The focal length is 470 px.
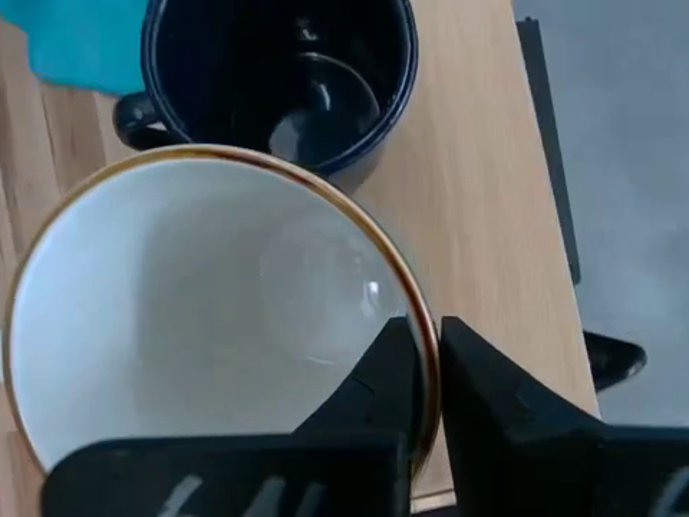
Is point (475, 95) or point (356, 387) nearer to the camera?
point (356, 387)

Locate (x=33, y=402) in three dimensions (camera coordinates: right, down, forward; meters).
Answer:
(-0.071, 0.033, 0.112)

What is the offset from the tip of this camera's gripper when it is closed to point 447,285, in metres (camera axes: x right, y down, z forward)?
(0.039, -0.004, 0.151)

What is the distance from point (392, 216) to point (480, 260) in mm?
56

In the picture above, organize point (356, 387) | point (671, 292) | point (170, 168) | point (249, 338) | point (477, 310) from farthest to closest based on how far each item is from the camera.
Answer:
point (671, 292)
point (477, 310)
point (249, 338)
point (170, 168)
point (356, 387)

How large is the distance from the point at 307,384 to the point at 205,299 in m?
0.041

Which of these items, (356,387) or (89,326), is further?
(89,326)

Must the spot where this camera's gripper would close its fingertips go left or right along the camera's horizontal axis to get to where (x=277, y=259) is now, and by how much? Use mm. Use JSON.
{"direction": "left", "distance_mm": 40}

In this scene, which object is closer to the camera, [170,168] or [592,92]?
[170,168]

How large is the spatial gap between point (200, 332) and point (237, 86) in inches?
5.01

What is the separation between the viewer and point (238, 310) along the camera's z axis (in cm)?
15.0

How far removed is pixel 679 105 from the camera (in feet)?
3.790

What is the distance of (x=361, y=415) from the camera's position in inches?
2.44

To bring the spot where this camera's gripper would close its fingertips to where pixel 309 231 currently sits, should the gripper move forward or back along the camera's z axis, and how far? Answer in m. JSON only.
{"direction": "forward", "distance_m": 0.036}

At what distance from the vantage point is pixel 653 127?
1155 millimetres

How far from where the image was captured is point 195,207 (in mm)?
124

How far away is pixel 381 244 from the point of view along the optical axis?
9.3 centimetres

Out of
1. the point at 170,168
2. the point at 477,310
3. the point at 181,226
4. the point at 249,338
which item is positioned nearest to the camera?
the point at 170,168

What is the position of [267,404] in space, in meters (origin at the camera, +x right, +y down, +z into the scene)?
(-0.023, 0.044, 0.143)

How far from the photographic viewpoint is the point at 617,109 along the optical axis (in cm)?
116.1

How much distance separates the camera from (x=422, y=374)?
8.7cm

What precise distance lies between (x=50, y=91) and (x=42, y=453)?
16.31 inches

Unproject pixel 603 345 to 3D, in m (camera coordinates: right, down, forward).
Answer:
(0.218, 0.073, 0.371)

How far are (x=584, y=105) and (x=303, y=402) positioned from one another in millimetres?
1287

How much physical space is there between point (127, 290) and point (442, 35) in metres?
0.228

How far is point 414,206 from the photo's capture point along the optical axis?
0.262m

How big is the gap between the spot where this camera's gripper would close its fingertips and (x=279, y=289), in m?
0.061
